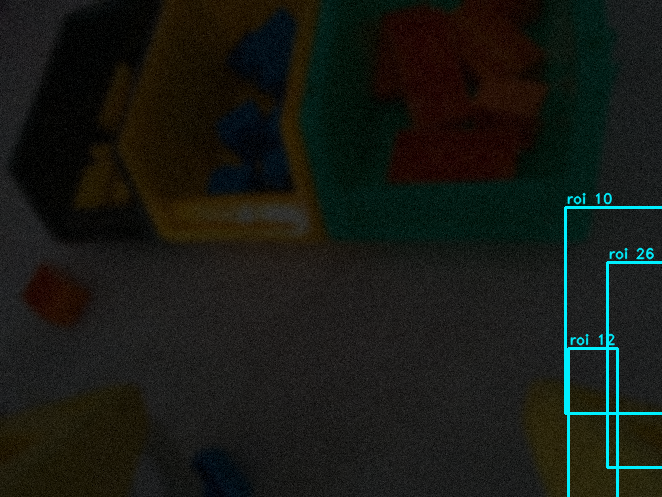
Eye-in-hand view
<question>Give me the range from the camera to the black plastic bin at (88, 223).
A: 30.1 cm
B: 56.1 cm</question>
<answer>A</answer>
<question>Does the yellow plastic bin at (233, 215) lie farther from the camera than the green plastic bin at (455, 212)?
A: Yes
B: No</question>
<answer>A</answer>
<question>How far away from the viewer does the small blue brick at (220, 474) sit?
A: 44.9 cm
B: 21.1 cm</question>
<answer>B</answer>
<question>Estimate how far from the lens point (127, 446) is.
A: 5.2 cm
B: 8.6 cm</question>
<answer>B</answer>
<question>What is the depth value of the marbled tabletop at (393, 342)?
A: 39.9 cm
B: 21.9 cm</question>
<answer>B</answer>
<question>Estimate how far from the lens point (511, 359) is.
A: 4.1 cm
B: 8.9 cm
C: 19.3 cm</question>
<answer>C</answer>
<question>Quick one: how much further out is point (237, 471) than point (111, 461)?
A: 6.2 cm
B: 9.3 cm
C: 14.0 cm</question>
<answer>C</answer>
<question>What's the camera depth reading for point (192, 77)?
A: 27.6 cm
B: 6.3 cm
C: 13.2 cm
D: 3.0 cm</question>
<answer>A</answer>
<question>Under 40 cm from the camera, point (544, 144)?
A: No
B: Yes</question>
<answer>B</answer>
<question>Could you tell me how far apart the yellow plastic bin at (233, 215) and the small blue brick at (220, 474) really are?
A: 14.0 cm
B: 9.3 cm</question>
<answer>A</answer>
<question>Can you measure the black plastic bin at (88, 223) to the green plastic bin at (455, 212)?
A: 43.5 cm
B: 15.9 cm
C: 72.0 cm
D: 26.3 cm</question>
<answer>D</answer>
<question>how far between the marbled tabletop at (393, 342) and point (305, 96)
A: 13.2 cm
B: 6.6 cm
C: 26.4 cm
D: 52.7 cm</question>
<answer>A</answer>
